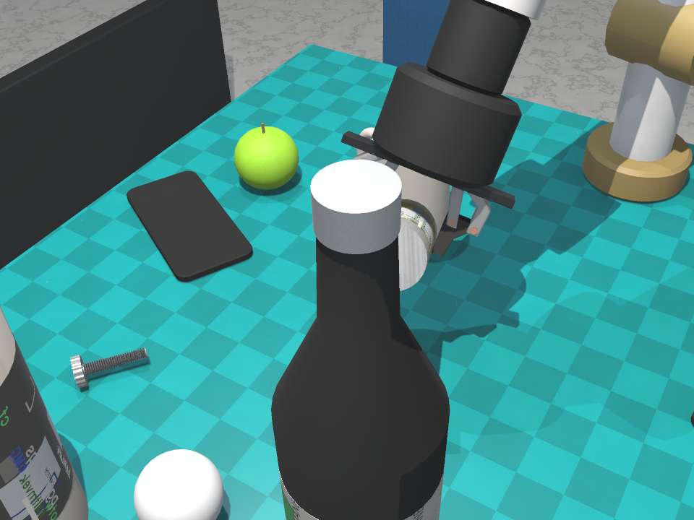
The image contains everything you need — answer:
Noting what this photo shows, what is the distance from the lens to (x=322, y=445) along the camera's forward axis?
0.993ft

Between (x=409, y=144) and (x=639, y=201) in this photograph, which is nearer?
(x=409, y=144)

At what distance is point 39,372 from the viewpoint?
59.4 cm

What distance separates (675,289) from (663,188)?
120mm

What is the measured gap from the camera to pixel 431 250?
513 mm

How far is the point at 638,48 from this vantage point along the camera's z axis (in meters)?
0.657

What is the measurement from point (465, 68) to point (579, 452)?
0.879ft

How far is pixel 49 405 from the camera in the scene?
22.42 inches

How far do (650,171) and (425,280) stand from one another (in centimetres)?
23.7

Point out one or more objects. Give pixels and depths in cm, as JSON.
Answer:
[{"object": "bottle", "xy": [359, 370], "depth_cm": 28.9}, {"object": "bolt", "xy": [102, 365], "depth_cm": 57.9}]

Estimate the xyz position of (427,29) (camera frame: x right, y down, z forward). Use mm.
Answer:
(223, -640, 2159)

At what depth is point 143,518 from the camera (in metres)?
0.461

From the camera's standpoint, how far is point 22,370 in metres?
0.407

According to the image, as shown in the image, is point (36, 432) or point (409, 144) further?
point (409, 144)

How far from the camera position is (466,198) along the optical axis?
0.744 m

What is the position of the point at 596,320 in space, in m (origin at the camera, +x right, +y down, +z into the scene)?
(0.199, 0.048, 0.621)

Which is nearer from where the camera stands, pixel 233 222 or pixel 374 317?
pixel 374 317

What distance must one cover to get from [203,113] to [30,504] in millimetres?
1929
